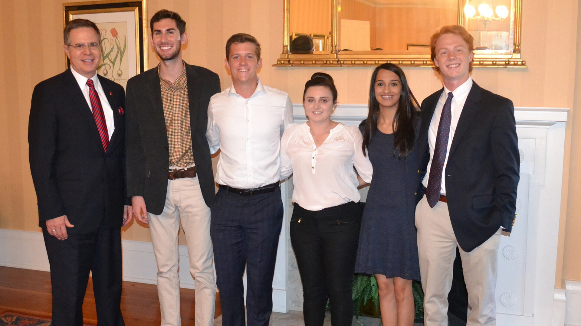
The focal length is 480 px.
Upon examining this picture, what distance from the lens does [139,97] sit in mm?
2650

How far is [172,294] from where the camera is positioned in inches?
109

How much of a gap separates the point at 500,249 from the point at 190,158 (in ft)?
6.41

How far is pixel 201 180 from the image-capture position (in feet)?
8.61

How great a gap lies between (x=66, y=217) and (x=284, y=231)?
1419 mm

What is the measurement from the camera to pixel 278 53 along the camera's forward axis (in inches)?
131

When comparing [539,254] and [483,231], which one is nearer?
[483,231]

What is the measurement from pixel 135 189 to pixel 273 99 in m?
0.91

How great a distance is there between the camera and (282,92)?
2.67 metres

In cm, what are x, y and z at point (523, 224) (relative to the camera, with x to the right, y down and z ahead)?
(141, 37, 290)

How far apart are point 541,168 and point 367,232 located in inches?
47.1

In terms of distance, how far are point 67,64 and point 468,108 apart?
3.21 m

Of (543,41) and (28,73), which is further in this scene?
(28,73)

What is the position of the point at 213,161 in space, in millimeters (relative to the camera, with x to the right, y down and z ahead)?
(-584, -13, 3645)

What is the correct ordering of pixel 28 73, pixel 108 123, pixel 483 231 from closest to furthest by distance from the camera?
pixel 483 231, pixel 108 123, pixel 28 73

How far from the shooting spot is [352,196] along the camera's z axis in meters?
2.43

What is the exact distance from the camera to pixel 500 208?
2.13m

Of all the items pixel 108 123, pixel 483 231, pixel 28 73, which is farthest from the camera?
pixel 28 73

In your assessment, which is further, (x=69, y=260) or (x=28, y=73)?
(x=28, y=73)

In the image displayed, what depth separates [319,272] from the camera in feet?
7.91

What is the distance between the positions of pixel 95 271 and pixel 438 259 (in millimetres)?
1790

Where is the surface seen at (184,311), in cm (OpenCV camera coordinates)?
(-74, 104, 337)

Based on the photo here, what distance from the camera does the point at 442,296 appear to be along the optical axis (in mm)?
2375
